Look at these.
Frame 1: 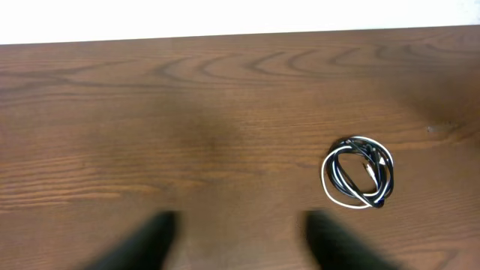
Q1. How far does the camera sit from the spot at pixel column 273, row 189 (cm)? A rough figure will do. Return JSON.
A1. {"answer_cm": 42}

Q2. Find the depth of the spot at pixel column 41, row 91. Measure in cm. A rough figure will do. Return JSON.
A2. {"answer_cm": 46}

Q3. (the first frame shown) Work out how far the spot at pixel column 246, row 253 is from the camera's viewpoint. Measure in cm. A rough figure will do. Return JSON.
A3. {"answer_cm": 37}

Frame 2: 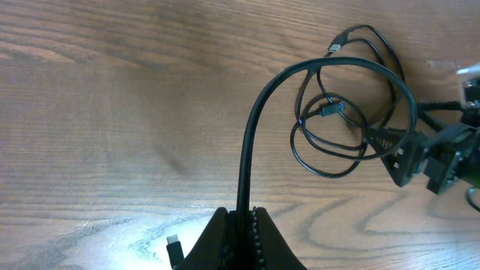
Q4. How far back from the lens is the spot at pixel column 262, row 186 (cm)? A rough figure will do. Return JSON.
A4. {"answer_cm": 33}

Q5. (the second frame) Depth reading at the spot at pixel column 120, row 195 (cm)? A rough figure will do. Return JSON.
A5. {"answer_cm": 28}

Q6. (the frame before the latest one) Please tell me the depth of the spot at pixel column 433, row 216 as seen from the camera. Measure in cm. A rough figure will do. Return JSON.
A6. {"answer_cm": 43}

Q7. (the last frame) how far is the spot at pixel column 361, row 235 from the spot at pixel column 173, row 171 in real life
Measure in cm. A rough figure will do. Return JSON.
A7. {"answer_cm": 29}

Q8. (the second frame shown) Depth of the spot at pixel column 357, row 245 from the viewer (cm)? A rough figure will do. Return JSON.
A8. {"answer_cm": 36}

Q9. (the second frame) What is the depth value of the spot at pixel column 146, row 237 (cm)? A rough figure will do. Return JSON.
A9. {"answer_cm": 28}

